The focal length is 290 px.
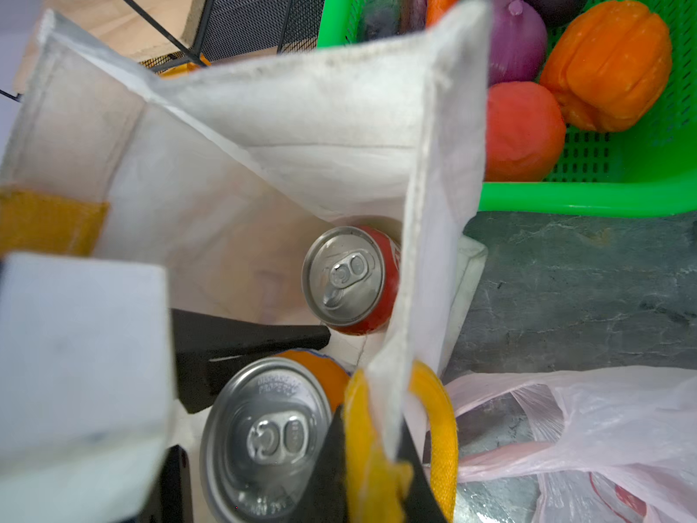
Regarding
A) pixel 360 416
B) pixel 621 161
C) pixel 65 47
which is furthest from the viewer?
pixel 621 161

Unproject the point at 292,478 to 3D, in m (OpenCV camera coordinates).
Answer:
(-0.020, 0.073, 0.109)

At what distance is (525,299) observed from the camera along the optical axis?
0.23 m

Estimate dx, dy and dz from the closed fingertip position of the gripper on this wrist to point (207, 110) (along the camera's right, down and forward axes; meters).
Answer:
(-0.056, -0.100, 0.013)

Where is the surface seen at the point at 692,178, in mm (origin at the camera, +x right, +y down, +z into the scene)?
(160, -36, 126)

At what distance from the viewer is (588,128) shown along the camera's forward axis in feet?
0.61

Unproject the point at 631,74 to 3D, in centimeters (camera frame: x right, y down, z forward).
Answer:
(16.6, -10.3, 16.0)

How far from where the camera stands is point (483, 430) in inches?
8.90

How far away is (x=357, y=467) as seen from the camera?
0.211ft

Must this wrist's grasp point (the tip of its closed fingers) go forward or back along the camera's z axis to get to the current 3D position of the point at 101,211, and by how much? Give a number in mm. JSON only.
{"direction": "forward", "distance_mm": 31}

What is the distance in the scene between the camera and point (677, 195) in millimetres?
123

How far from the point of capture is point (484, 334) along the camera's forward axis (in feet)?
0.77

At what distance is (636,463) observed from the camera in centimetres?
19.3

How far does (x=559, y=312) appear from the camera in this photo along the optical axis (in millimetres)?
215

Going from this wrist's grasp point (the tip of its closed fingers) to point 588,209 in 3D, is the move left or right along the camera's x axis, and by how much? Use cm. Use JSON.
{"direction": "right", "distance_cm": 11.6}

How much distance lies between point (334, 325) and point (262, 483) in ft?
0.25

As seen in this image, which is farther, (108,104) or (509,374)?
(509,374)

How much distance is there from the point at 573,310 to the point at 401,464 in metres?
0.21

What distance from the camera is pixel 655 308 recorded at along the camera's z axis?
19.0 cm

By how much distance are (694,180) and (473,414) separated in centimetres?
19.1

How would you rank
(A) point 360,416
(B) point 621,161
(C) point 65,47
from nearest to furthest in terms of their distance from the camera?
(A) point 360,416
(C) point 65,47
(B) point 621,161

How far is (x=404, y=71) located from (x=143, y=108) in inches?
4.31

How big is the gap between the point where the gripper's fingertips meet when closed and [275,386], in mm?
38

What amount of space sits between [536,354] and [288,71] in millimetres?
241

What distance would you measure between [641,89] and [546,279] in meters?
0.12

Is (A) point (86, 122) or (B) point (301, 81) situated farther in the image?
(A) point (86, 122)

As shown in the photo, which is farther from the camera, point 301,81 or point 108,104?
point 108,104
